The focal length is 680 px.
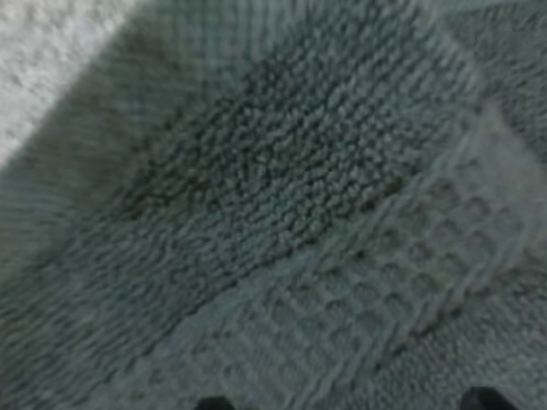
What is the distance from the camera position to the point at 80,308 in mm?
113

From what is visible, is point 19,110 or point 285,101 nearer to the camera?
point 285,101

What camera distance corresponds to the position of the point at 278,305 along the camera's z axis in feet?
0.346

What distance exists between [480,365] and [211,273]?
0.045m

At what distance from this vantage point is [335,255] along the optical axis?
0.347 feet

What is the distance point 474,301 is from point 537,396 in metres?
0.020

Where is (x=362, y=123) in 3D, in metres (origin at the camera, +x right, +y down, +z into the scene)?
(0.017, -0.015, 0.127)

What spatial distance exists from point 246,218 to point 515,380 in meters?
0.049

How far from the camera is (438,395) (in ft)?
0.335

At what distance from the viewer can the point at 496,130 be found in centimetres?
12.7

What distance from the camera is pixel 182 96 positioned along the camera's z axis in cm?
11.2

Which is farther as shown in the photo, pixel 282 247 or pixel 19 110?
pixel 19 110

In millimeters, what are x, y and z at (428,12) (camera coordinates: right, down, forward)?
(29, -36, 130)

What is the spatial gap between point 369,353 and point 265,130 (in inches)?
1.52

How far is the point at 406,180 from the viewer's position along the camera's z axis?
4.93 inches

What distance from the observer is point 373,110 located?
0.127 meters

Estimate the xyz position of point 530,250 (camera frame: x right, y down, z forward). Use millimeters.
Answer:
(46, 8, 119)

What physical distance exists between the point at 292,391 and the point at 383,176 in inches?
1.78

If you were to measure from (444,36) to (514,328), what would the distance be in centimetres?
5.8

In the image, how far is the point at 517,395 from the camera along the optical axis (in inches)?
4.03
